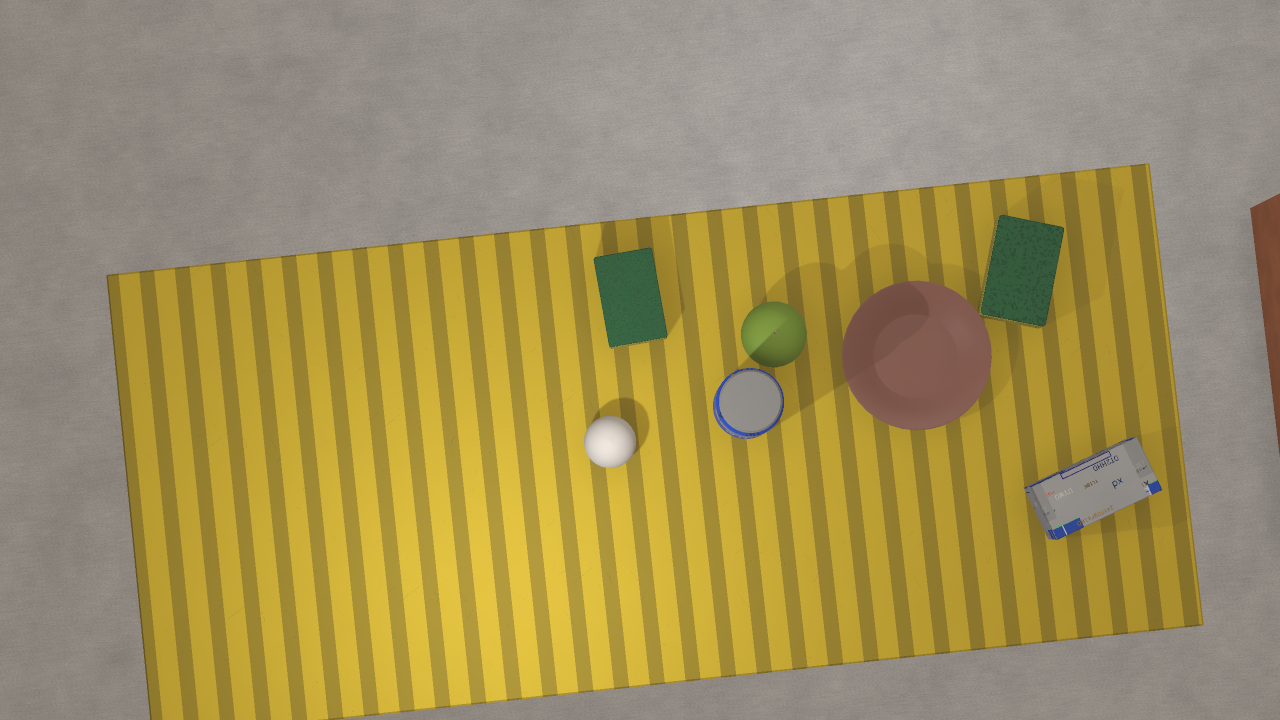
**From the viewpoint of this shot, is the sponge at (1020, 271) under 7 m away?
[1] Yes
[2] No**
[1] Yes

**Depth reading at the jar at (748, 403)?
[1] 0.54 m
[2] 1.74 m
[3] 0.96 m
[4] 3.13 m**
[4] 3.13 m

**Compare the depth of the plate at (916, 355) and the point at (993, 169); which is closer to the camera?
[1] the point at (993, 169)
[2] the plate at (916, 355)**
[2] the plate at (916, 355)

